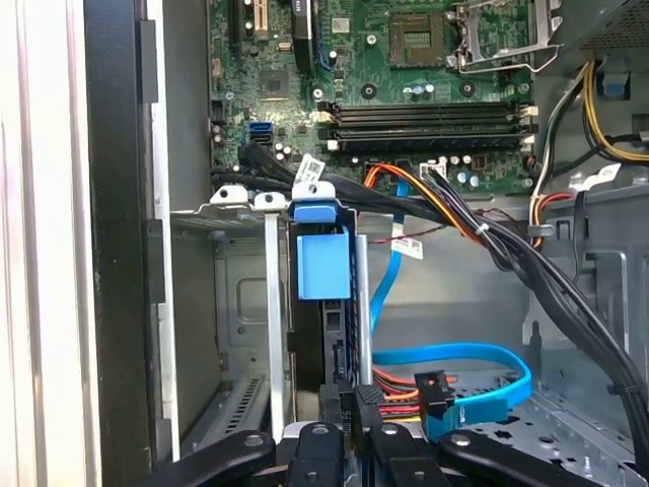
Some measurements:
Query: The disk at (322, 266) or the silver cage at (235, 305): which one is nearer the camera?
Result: the disk
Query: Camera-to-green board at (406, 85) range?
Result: 12.0 inches
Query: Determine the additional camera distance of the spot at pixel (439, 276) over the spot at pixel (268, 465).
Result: 8.7 inches
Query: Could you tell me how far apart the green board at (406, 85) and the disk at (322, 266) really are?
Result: 8.0 inches
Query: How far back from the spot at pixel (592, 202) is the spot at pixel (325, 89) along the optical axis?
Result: 2.6 inches
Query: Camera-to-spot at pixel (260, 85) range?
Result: 11.9 inches
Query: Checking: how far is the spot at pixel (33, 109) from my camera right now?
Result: 12.7 inches
